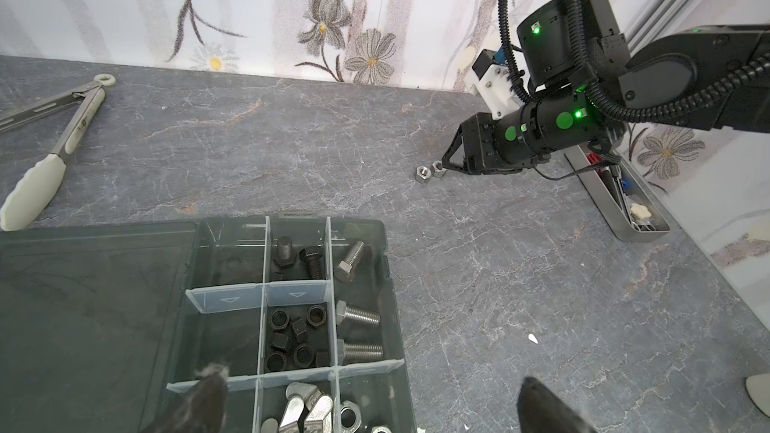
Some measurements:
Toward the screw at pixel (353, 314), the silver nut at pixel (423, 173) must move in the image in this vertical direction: down.
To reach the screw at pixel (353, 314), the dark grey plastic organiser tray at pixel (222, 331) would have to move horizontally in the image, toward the right.
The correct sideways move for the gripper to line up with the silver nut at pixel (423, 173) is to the right.
